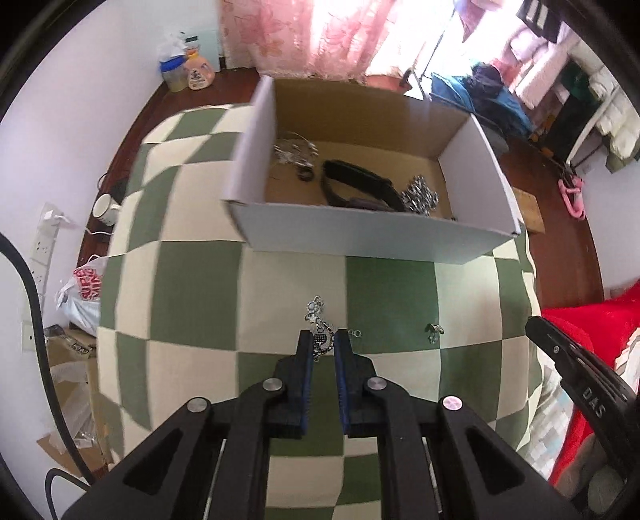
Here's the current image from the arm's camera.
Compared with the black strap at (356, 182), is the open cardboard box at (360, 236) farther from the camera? nope
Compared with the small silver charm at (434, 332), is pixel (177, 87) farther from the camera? yep
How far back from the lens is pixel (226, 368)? 15.3 cm
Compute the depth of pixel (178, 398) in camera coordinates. 14.2 cm
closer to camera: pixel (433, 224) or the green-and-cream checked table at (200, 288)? pixel (433, 224)
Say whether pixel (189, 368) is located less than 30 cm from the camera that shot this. yep
